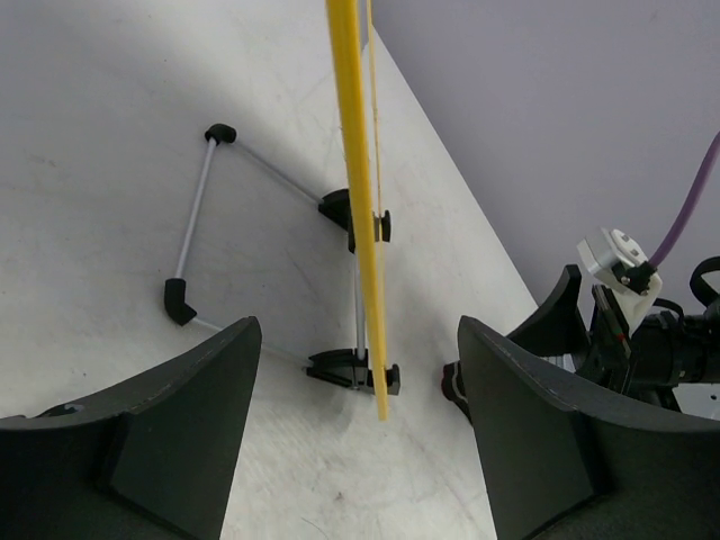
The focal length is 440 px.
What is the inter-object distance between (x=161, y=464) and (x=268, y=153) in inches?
11.96

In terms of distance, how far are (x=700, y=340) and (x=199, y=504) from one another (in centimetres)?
37.6

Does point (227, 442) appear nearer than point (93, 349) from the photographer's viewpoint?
Yes

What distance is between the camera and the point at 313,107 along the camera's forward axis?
0.440 m

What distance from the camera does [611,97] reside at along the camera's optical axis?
672 mm

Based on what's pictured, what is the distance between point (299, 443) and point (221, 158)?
19.7cm

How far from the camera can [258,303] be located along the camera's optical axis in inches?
11.06

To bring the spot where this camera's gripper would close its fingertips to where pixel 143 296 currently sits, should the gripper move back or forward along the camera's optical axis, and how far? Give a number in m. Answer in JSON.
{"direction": "forward", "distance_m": 0.073}

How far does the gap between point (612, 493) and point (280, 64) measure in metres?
0.448

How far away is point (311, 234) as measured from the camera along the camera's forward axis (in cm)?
35.3

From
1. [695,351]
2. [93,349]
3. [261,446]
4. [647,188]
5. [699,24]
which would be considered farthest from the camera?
[647,188]

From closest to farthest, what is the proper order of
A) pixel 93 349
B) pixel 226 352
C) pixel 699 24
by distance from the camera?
pixel 226 352 < pixel 93 349 < pixel 699 24

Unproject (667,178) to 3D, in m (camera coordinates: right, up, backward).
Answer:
(0.483, 0.156, -0.691)

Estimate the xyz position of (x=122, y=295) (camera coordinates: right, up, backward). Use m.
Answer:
(-0.117, -0.009, -0.214)

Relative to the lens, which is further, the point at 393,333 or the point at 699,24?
the point at 699,24

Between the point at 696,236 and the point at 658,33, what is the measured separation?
31.3 centimetres

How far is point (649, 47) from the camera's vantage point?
0.631m

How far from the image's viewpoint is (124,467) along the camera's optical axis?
6.8 cm

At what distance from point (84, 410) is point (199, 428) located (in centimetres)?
2.8

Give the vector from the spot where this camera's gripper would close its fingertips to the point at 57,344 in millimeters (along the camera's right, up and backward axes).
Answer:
(-127, -11, -35)

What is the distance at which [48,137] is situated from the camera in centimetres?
21.5

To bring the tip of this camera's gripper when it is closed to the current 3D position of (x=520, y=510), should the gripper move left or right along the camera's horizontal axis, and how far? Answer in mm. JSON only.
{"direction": "right", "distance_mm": 36}

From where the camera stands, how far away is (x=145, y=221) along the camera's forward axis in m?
0.240

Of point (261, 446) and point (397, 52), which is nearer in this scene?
point (261, 446)

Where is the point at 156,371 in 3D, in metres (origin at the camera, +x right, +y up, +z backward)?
(-0.045, -0.021, -0.097)

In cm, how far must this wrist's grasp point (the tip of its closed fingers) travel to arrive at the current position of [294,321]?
15.7

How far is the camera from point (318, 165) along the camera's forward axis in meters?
0.404
